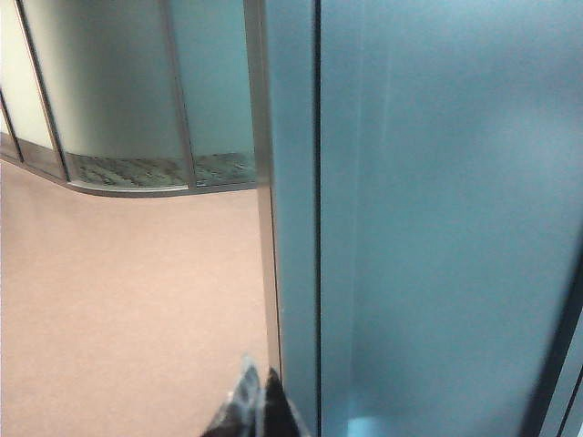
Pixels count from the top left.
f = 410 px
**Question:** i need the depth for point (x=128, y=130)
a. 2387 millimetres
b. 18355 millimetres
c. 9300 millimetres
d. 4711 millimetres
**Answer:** a. 2387 millimetres

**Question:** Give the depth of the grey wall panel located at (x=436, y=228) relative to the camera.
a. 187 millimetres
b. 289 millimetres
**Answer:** b. 289 millimetres

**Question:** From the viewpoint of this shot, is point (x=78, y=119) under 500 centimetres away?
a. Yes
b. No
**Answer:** a. Yes

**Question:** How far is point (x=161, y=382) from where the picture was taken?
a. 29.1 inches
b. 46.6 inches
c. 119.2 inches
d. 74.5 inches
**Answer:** b. 46.6 inches

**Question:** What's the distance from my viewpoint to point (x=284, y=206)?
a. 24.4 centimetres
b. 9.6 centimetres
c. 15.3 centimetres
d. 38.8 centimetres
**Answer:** a. 24.4 centimetres

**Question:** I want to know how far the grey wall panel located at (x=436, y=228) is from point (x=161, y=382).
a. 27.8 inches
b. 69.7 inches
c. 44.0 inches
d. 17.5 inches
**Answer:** c. 44.0 inches

